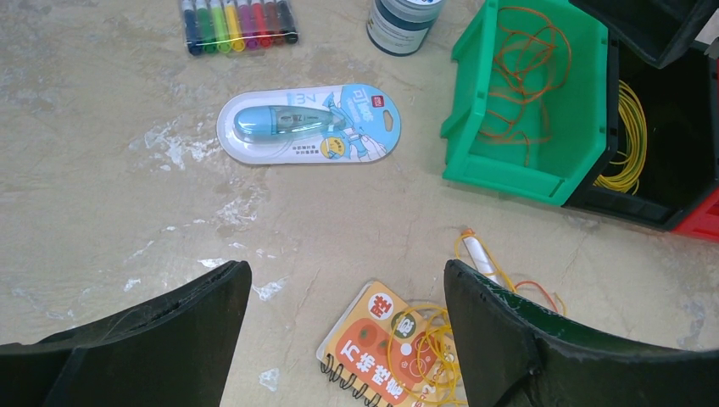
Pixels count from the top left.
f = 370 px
Of two statements, 'the black bin at pixel (632, 205) is left of the centre' and 'the black bin at pixel (632, 205) is right of the centre', which is true, the first or the second?
The second
If this photo were flipped horizontally, would the carded correction tape at pixel (309, 124) appear on the right or left side of the gripper?
Right
From the camera's view, does the carded correction tape at pixel (309, 124) add to the count of things on the gripper's right side?
No
